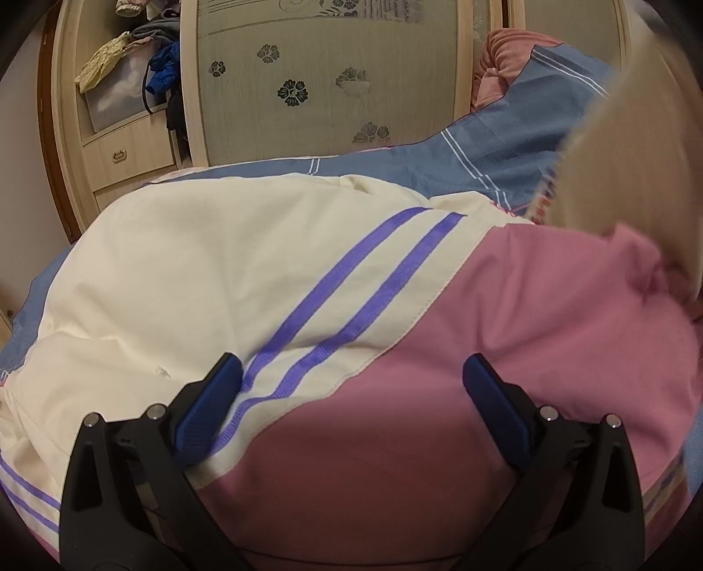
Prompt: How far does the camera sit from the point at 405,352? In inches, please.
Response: 4.4 inches

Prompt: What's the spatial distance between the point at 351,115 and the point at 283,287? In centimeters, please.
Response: 68.0 centimeters

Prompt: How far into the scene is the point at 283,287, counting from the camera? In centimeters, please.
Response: 11.7 centimeters

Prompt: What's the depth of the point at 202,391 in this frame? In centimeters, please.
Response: 7.7 centimeters

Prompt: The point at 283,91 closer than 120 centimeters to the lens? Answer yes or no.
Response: yes

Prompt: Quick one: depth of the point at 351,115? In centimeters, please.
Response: 63.0 centimeters

